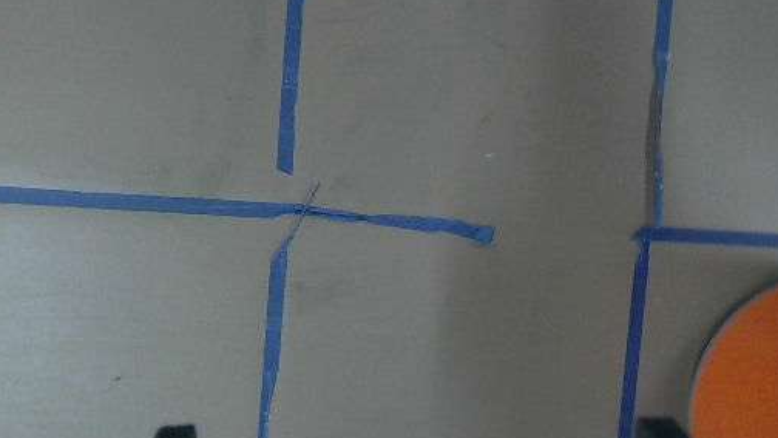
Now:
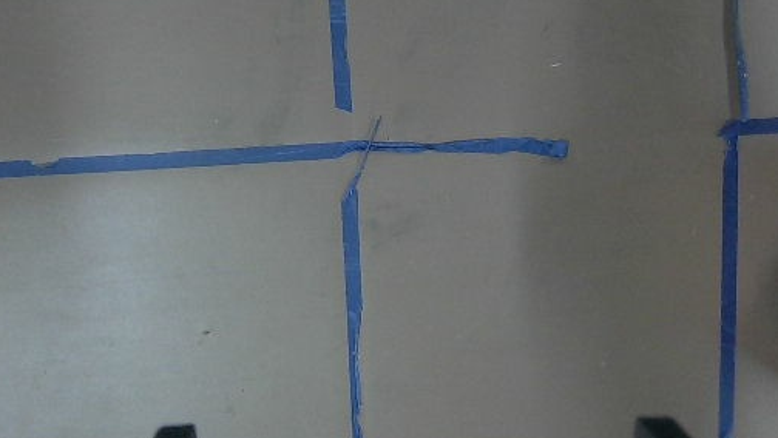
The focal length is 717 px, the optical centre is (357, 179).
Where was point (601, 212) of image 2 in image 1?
[518, 298]
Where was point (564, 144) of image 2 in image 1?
[490, 230]
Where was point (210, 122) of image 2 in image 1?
[151, 169]
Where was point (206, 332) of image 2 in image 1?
[117, 378]
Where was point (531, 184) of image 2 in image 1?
[456, 265]
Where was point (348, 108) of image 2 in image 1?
[288, 171]
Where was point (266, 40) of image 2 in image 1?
[217, 96]
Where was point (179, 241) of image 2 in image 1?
[103, 283]
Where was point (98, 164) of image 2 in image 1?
[30, 196]
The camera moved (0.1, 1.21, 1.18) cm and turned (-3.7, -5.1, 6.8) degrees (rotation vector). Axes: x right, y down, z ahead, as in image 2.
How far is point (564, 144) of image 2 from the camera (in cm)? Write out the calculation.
Same point in image 1: (490, 230)
Lens distortion: small
Without the rotation = (490, 230) rotated by (3.7, 5.1, -6.8) degrees = (559, 164)
Disparity in y = 164 − 144 = 20 px
Pixels from centre = 164 − 179 = -15 px
Depth = (focal length × move down − pixels from centre × move ahead) / disparity = (717 × 1.21 − (-15) × 1.18) / 20 = (867.57 − (-17.7)) / 20 = 885.27 / 20 = 44.3 cm
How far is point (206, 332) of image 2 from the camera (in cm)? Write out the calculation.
Same point in image 1: (117, 378)
Lens distortion: small
Without the rotation = (117, 378) rotated by (3.7, 5.1, -6.8) degrees = (211, 347)
Disparity in y = 347 − 332 = 15 px
Pixels from centre = 347 − 179 = 168 px
Depth = (focal length × move down − pixels from centre × move ahead) / disparity = (717 × 1.21 − 168 × 1.18) / 15 = (867.57 − 198.24) / 15 = 669.33 / 15 = 44.6 cm
